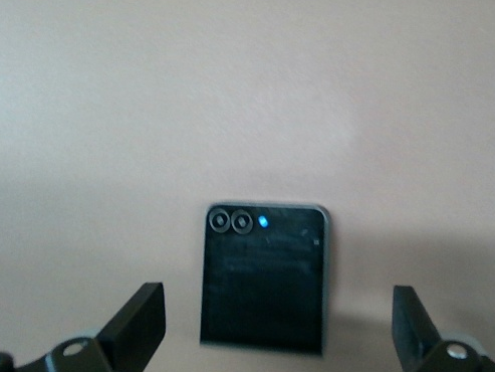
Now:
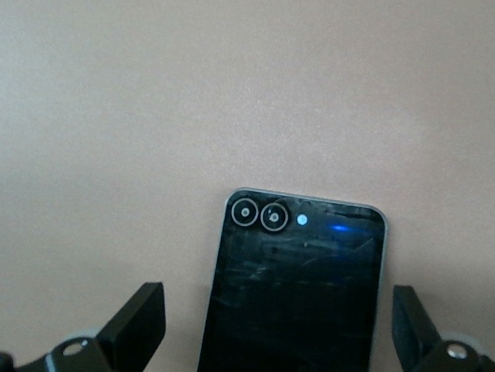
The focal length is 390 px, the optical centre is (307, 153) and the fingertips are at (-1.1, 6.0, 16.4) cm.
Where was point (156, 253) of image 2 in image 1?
[154, 251]
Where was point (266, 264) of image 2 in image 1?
[241, 259]
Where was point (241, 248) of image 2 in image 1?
[221, 248]
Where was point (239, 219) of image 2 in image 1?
[217, 227]
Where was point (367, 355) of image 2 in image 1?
[320, 315]
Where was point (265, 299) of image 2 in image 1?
[243, 284]
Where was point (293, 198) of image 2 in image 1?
[255, 207]
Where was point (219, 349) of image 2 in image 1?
[214, 323]
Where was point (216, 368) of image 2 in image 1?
[211, 335]
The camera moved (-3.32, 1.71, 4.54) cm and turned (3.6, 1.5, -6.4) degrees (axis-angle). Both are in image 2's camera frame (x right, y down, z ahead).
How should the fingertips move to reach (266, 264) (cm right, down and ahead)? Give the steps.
Match in image 1: (241, 259)
Lens distortion: small
Without the rotation = (241, 259) rotated by (-3.6, -1.5, 6.4) degrees = (216, 278)
Disparity in x = 216 - 266 = -50 px
Pixels from centre = 216 - 307 = -91 px
Depth = (focal length * move right - pixels from centre * move ahead) / disparity = (390 * (-3.32) - (-91) * 4.54) / (-50) = (-1294.8 - (-413.14)) / (-50) = -881.66 / (-50) = 17.6 cm
Right of the camera = (x - centre x) * depth / focal length = (266 - 307) * 17.6 / 390 = -1.9 cm
Down from the camera = (y - centre y) * depth / focal length = (264 - 153) * 17.6 / 390 = 5.0 cm
From the fingertips = (right, down, depth) - fingertips = (-1.9, 5.0, 17.6) - (-1.1, 6.0, 16.4) = (-0.8, -1.0, 1.2) cm
Would closing now pinch that exact spot? maybe
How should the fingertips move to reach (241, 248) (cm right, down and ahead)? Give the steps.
Match in image 1: (221, 248)
Lens distortion: small
Without the rotation = (221, 248) rotated by (-3.6, -1.5, 6.4) degrees = (197, 264)
Disparity in x = 197 - 241 = -44 px
Pixels from centre = 197 - 307 = -110 px
Depth = (focal length * move right - pixels from centre * move ahead) / disparity = (390 * (-3.32) - (-110) * 4.54) / (-44) = (-1294.8 - (-499.4)) / (-44) = -795.4 / (-44) = 18.1 cm
Right of the camera = (x - centre x) * depth / focal length = (241 - 307) * 18.1 / 390 = -3.1 cm
Down from the camera = (y - centre y) * depth / focal length = (248 - 153) * 18.1 / 390 = 4.4 cm
From the fingertips = (right, down, depth) - fingertips = (-3.1, 4.4, 18.1) - (-1.1, 6.0, 16.4) = (-2.0, -1.6, 1.7) cm
Would closing now pinch that exact spot? no
